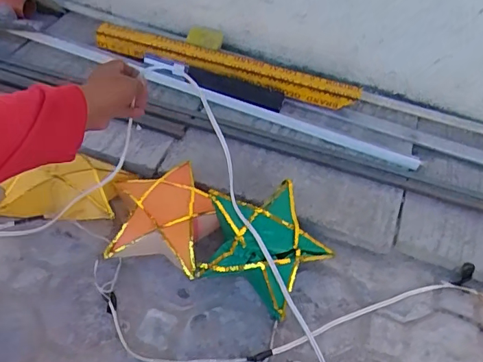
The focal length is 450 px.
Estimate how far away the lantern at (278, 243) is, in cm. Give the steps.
Edges: (282, 181), (282, 320)
Physical size ≈ 22.9 cm
Apparent size = 320 - 181 = 139 px
Depth = focal length * physical size / apparent size = 450 * 22.9 / 139 = 74.1 cm
